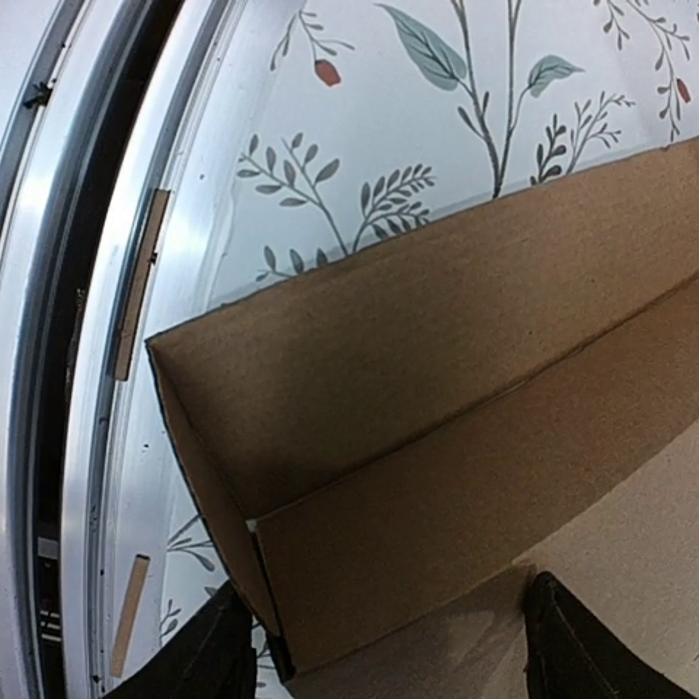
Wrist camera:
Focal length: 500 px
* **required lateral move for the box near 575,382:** Right.
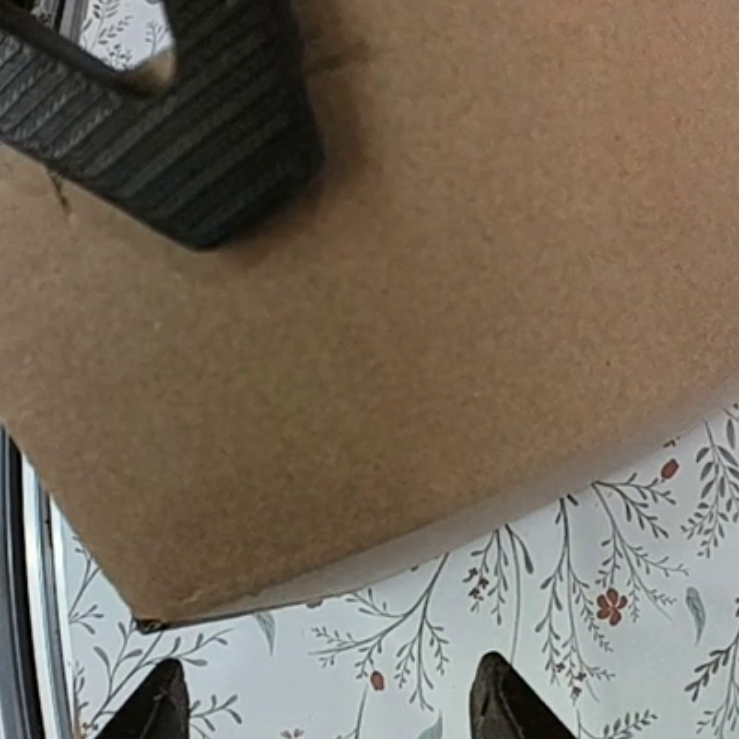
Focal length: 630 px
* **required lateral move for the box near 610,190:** Right.
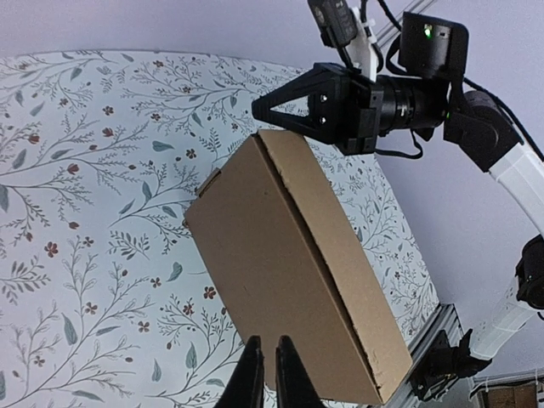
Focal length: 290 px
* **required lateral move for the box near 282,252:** Right.
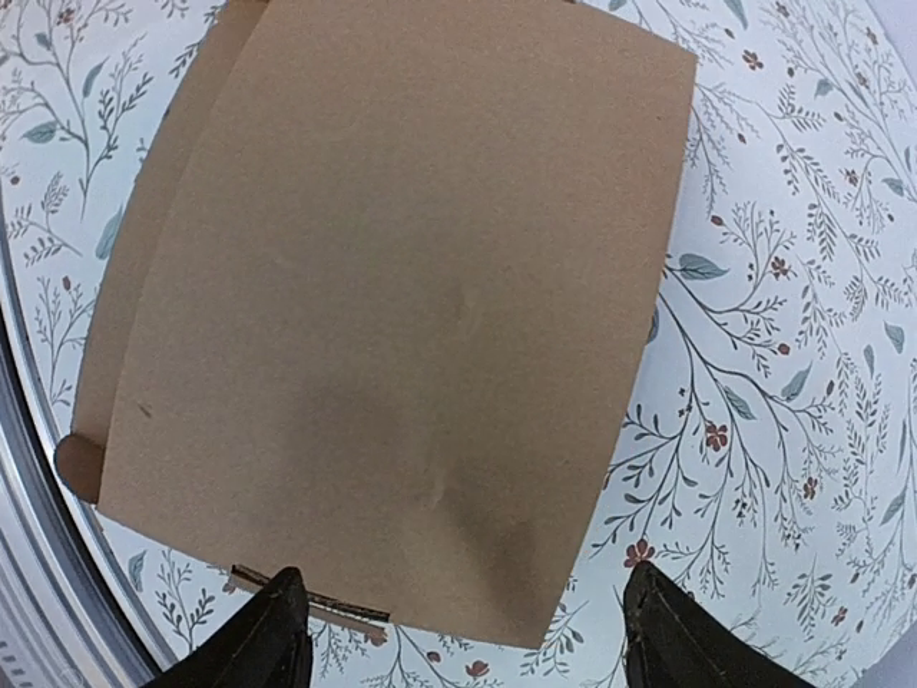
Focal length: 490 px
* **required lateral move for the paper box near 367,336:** Left.
